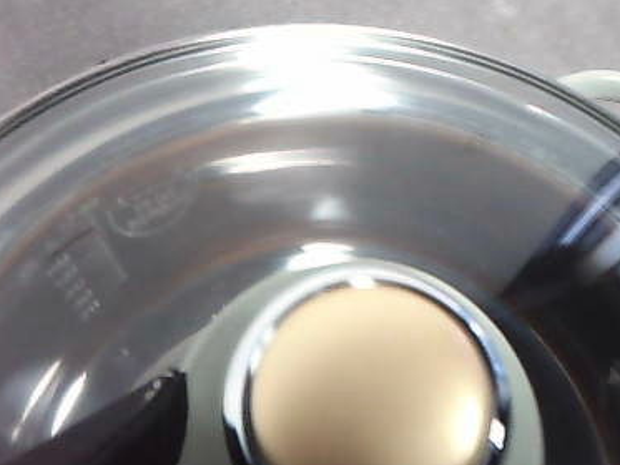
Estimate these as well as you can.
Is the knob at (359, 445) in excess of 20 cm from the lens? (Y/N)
N
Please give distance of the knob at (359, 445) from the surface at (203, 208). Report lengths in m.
Approx. 0.123 m
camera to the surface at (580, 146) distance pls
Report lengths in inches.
Approx. 8.7 in
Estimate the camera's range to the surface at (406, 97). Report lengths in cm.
Approx. 22.7 cm
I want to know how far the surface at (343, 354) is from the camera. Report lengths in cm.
Approx. 12.3 cm
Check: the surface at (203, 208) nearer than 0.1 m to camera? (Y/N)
N
